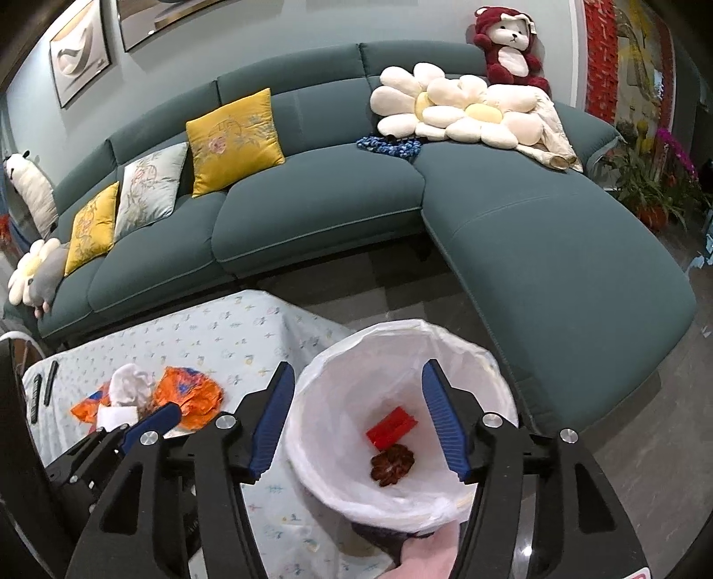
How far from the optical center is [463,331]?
872 millimetres

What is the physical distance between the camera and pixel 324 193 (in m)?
0.789

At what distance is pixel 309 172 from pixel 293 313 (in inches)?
23.93

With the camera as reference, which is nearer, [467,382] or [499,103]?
[467,382]

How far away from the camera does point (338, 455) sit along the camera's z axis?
0.379 m

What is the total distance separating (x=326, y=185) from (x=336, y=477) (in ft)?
2.543

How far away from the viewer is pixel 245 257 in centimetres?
80.8

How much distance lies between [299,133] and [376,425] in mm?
1150

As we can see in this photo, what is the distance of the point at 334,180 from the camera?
0.816m

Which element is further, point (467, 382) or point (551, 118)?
point (551, 118)

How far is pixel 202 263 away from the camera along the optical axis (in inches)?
31.29

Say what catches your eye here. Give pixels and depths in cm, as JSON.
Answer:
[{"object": "white liner", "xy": [401, 328], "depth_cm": 35.3}, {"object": "curved teal sofa", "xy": [312, 214], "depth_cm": 78.1}, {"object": "brown scrunchie", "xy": [392, 461], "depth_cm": 43.5}, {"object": "red envelope", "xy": [392, 428], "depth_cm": 47.2}]

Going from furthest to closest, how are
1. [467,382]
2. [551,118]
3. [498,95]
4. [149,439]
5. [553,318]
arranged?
[498,95] → [551,118] → [553,318] → [467,382] → [149,439]

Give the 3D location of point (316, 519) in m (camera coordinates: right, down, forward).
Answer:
(-0.049, 0.254, 0.243)

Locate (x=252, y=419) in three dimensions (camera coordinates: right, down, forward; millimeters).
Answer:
(-36, 41, 82)

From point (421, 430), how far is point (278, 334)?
306 millimetres

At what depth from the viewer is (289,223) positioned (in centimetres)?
78.0

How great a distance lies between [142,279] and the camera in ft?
2.507
